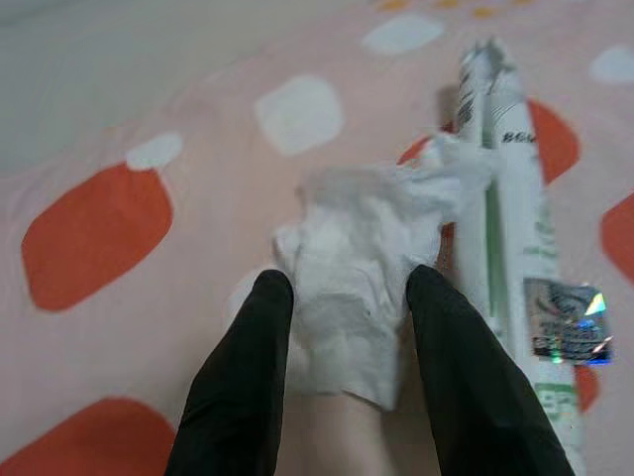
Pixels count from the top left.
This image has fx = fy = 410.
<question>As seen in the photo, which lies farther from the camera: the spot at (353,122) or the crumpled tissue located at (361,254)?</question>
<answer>My answer is the spot at (353,122).</answer>
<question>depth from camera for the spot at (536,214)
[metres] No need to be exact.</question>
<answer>I'd say 0.13 metres.</answer>
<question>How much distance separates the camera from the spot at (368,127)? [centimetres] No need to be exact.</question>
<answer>Somewhere near 17 centimetres.</answer>
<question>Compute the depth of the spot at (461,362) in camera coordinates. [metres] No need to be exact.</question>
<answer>Depth: 0.07 metres.</answer>
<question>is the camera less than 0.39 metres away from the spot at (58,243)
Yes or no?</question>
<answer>yes</answer>
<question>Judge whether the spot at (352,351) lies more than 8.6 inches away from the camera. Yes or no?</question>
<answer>no</answer>
